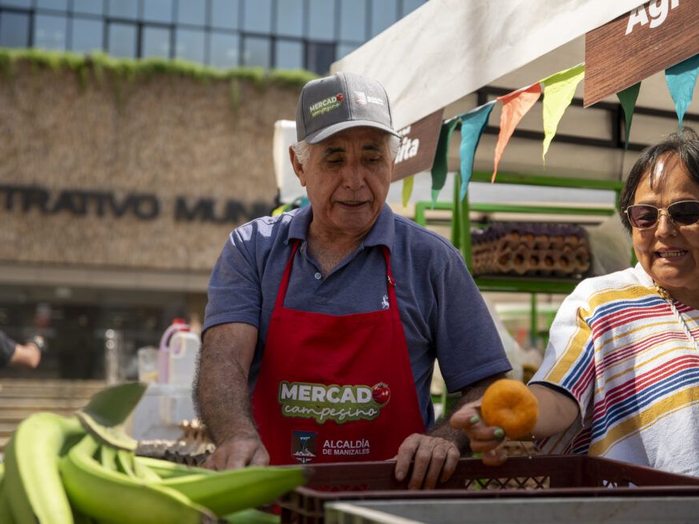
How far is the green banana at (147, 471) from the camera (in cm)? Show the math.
Opposite edges: (133, 455), (160, 481)
Real size ≈ 6.3 cm
Apparent size = √((160 - 133)² + (481 - 455)²) = 37 px
Focal length ≈ 910 px
Depth = focal length × real size / apparent size = 910 × 6.3 / 37 = 154.9 cm
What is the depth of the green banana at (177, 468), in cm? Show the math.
Opposite edges: (136, 457), (211, 473)
Real size ≈ 13.5 cm
Apparent size = √((211 - 136)² + (473 - 457)²) = 77 px
Depth = focal length × real size / apparent size = 910 × 13.5 / 77 = 159.5 cm
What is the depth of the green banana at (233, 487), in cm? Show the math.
Opposite edges: (164, 486), (305, 469)
Real size ≈ 21.0 cm
Apparent size = √((305 - 164)² + (486 - 469)²) = 142 px
Depth = focal length × real size / apparent size = 910 × 21.0 / 142 = 134.6 cm
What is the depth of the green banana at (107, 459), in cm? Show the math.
Opposite edges: (107, 445), (109, 469)
Real size ≈ 3.9 cm
Apparent size = √((109 - 107)² + (469 - 445)²) = 24 px
Depth = focal length × real size / apparent size = 910 × 3.9 / 24 = 147.9 cm
